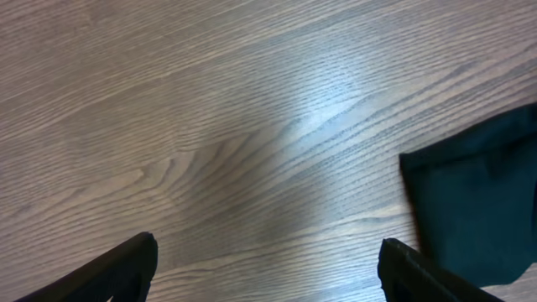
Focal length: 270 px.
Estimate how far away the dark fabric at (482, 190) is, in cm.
26.7
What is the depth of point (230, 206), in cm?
30.6
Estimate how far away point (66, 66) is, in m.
0.312
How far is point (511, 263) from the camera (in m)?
0.264
